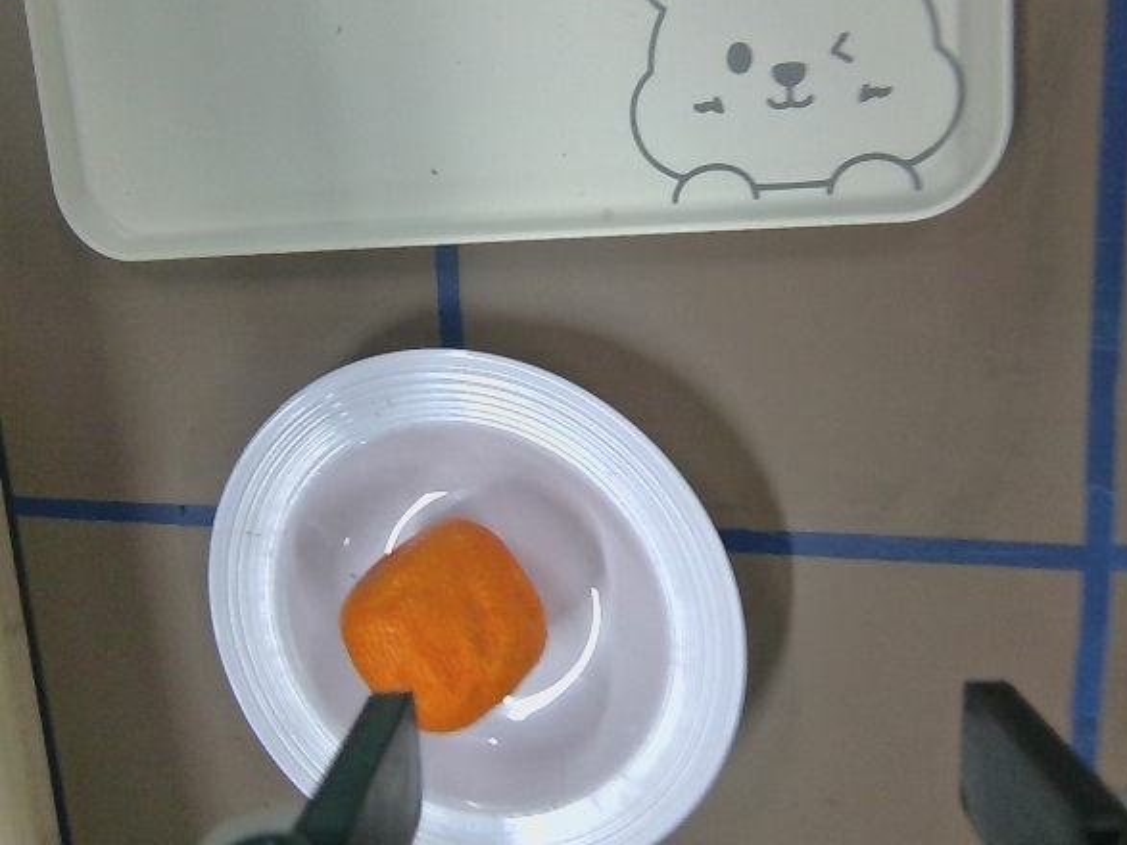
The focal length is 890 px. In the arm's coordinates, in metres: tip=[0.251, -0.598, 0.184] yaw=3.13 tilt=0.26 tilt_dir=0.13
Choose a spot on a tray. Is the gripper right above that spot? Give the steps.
Tray: at (271, 87)
Spot straight below the gripper: (774, 476)
Offset right in the picture ≈ -0.198 m
Offset up in the picture ≈ 0.154 m
Picture right, in the arm's axes = (cos(yaw), sin(yaw)) = (cos(3.13), sin(3.13)) = (-1.000, 0.012)
Picture up, in the arm's axes = (-sin(yaw), cos(yaw)) = (-0.012, -1.000)
Move = offset right · picture right + offset up · picture up = -0.198 · (-1.000, 0.012) + 0.154 · (-0.012, -1.000) = (0.196, -0.156) m
Target = tip + move = (0.251, -0.598) + (0.196, -0.156) = (0.447, -0.754) m
Distance to move = √(0.196² + (-0.156)²) = 0.251 m
Lined up (within 0.02 m)? 0.251 ≥ 0.02, so no
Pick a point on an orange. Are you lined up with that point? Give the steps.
Orange: at (446, 619)
Spot straight below the gripper: (774, 476)
Offset right in the picture ≈ -0.110 m
Offset up in the picture ≈ -0.044 m
Picture right, in the arm's axes = (cos(yaw), sin(yaw)) = (cos(3.13), sin(3.13)) = (-1.000, 0.012)
Picture up, in the arm's axes = (-sin(yaw), cos(yaw)) = (-0.012, -1.000)
Move = offset right · picture right + offset up · picture up = -0.110 · (-1.000, 0.012) + (-0.044) · (-0.012, -1.000) = (0.111, 0.043) m
Target = tip + move = (0.251, -0.598) + (0.111, 0.043) = (0.362, -0.555) m
Distance to move = √(0.111² + 0.043²) = 0.119 m
Lined up (within 0.02 m)? 0.119 ≥ 0.02, so no
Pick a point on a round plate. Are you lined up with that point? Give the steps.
Round plate: at (611, 738)
Spot straight below the gripper: (774, 476)
Offset right in the picture ≈ -0.063 m
Offset up in the picture ≈ -0.108 m
Picture right, in the arm's axes = (cos(yaw), sin(yaw)) = (cos(3.13), sin(3.13)) = (-1.000, 0.012)
Picture up, in the arm's axes = (-sin(yaw), cos(yaw)) = (-0.012, -1.000)
Move = offset right · picture right + offset up · picture up = -0.063 · (-1.000, 0.012) + (-0.108) · (-0.012, -1.000) = (0.064, 0.107) m
Target = tip + move = (0.251, -0.598) + (0.064, 0.107) = (0.315, -0.491) m
Distance to move = √(0.064² + 0.107²) = 0.125 m
Lined up (within 0.02 m)? 0.125 ≥ 0.02, so no
